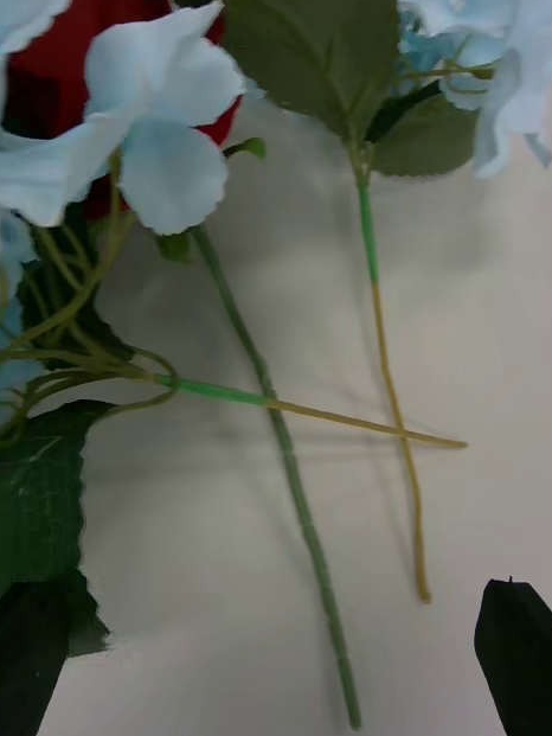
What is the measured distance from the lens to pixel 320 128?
23.2cm

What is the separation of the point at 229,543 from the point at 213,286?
0.112 metres

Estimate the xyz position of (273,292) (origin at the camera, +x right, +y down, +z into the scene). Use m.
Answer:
(-0.001, -0.035, 0.216)

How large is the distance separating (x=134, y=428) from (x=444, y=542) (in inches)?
6.48

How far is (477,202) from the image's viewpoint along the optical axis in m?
0.264

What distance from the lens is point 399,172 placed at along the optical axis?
0.802 ft

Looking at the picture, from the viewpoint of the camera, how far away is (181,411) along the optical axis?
0.197 metres

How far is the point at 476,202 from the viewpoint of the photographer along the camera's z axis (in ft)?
0.864

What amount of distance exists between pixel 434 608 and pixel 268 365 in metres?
0.148

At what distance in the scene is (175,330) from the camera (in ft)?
0.653

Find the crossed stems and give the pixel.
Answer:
[287,460]

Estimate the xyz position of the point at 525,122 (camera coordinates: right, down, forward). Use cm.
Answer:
(8.9, -8.8, 16.4)

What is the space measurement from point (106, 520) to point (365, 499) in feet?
0.385

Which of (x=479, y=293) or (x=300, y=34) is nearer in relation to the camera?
(x=300, y=34)

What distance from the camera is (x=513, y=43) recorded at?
0.138 m

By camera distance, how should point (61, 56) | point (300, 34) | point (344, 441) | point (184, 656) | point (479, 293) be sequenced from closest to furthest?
point (61, 56) < point (300, 34) < point (184, 656) < point (344, 441) < point (479, 293)

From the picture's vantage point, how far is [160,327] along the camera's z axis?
0.197 metres

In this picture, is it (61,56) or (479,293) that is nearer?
(61,56)
